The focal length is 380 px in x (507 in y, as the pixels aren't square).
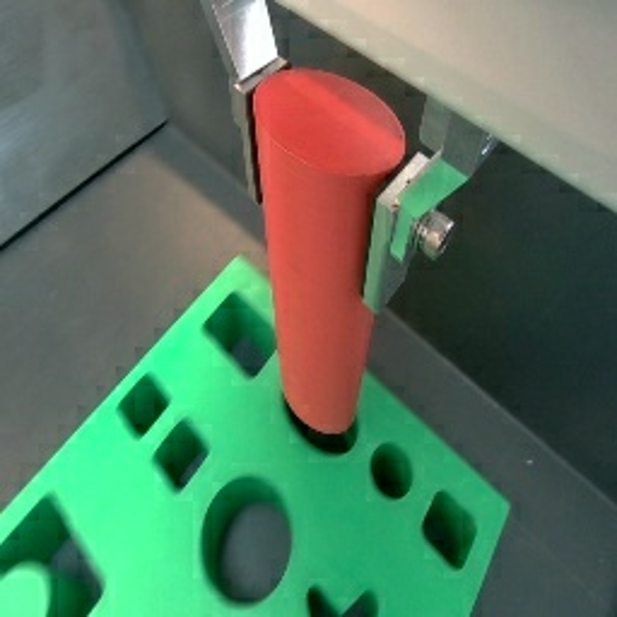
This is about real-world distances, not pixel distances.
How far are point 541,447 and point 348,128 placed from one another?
26.8cm

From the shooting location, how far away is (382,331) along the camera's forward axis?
333mm

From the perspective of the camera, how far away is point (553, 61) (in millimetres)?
62

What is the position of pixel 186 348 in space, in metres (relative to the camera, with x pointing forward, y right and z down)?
(0.268, -0.082, 0.021)

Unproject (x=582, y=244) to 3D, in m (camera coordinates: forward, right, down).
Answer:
(0.221, 0.167, -0.028)

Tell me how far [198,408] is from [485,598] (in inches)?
8.27

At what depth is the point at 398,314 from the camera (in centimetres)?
33.8

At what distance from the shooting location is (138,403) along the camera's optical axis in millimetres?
265

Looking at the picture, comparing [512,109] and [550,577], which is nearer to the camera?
[512,109]

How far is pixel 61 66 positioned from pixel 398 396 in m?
0.43

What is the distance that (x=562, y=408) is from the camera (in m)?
0.27

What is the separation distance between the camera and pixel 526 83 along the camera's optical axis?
66mm

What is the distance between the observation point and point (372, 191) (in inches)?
4.60

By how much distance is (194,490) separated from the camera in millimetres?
225

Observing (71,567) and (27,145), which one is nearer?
(71,567)

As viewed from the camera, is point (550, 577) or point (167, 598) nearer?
point (167, 598)

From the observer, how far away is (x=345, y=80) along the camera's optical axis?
5.33 inches

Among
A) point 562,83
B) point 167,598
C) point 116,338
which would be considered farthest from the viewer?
point 116,338

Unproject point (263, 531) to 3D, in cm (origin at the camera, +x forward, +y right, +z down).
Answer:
(26.0, -2.6, 11.6)

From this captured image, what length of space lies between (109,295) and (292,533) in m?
0.24

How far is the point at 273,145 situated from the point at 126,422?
0.20m

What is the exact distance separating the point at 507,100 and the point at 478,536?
20.4 cm

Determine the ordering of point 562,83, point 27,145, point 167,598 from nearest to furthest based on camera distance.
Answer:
point 562,83 < point 167,598 < point 27,145
